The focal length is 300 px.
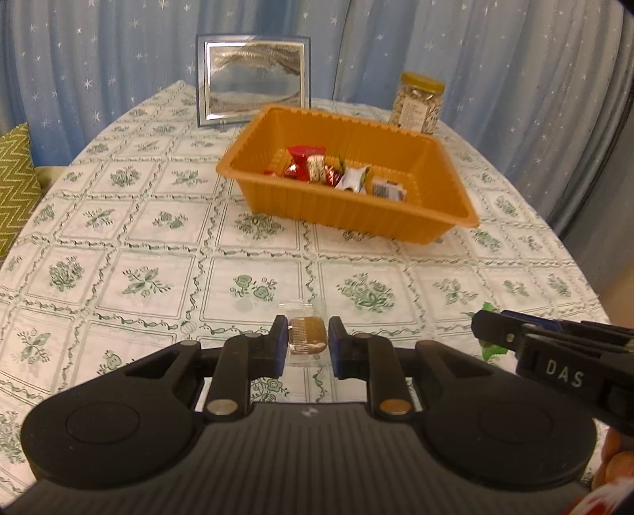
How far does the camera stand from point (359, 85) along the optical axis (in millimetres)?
734

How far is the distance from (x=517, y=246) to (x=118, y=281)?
0.496m

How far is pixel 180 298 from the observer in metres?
0.232

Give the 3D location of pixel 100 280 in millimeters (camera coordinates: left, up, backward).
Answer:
(196, -28, -227)

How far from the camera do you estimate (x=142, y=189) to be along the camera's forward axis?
0.332 meters

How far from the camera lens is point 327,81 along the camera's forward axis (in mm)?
684

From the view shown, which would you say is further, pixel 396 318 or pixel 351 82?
pixel 351 82

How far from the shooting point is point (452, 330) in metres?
0.244

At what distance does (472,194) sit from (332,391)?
39.6 cm

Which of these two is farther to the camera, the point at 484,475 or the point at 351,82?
the point at 351,82

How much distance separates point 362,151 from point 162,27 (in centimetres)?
64.3

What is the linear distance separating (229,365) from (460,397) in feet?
0.206

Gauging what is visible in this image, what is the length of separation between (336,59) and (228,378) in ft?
2.567

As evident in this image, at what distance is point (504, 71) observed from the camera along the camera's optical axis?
684mm

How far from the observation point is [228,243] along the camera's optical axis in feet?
0.939

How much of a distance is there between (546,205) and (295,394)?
140.3 cm

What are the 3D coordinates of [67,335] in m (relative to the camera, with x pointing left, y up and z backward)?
(0.204, -0.072, -0.181)

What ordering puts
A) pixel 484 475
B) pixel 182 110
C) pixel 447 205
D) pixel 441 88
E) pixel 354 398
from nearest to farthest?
1. pixel 484 475
2. pixel 354 398
3. pixel 447 205
4. pixel 441 88
5. pixel 182 110

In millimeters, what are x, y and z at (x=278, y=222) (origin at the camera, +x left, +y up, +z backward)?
(33, 31, -319)

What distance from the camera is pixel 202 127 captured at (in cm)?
46.1

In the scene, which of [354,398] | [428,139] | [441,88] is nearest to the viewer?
[354,398]

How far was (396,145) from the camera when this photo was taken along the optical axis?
0.411m

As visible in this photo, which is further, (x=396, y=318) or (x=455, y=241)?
(x=455, y=241)
